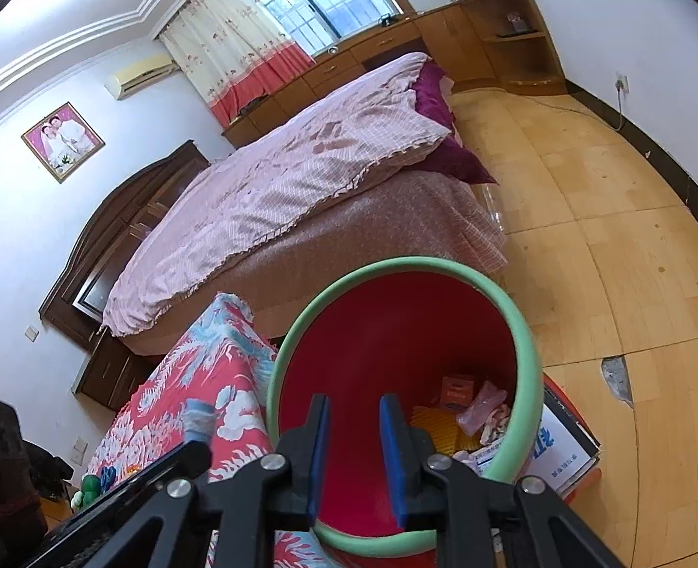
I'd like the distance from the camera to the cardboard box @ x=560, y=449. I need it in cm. 28.0
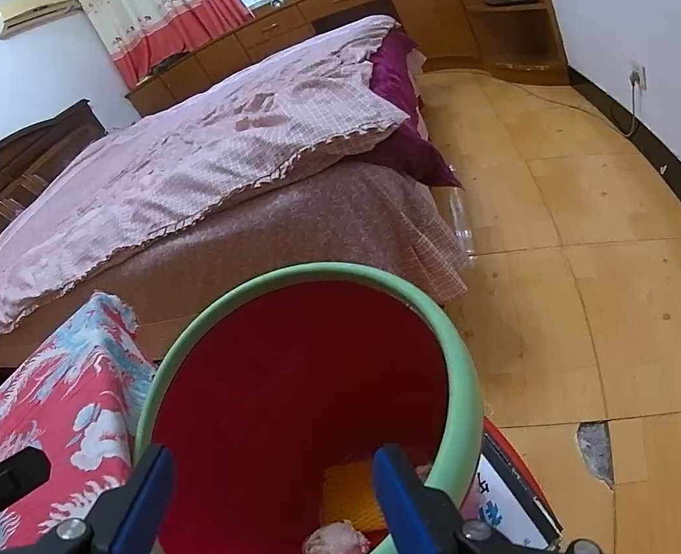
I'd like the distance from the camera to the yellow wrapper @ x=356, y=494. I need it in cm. 36.9
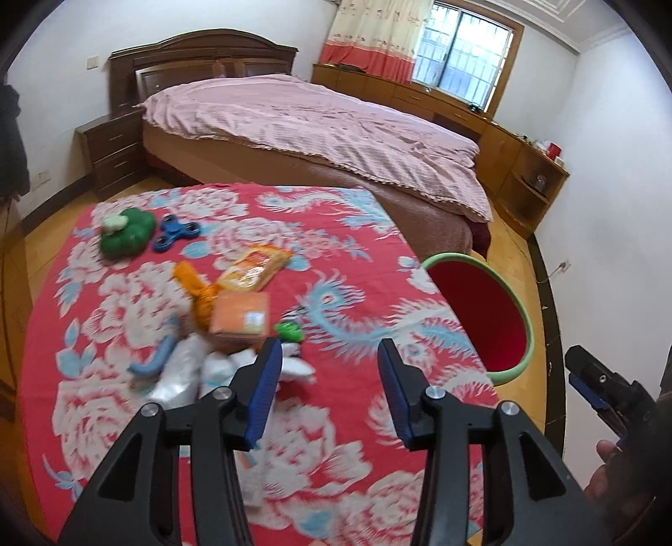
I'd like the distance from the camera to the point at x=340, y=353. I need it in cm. 24.1
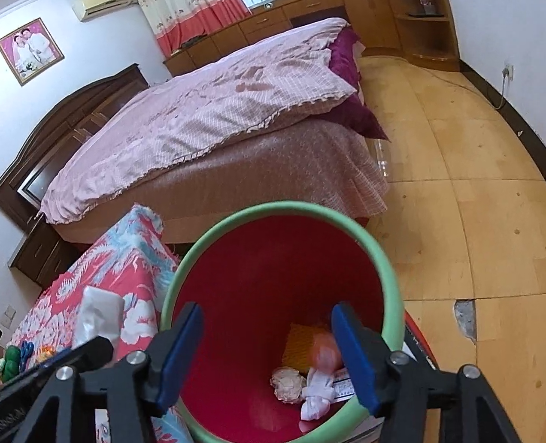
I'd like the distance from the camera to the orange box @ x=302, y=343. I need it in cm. 38.7
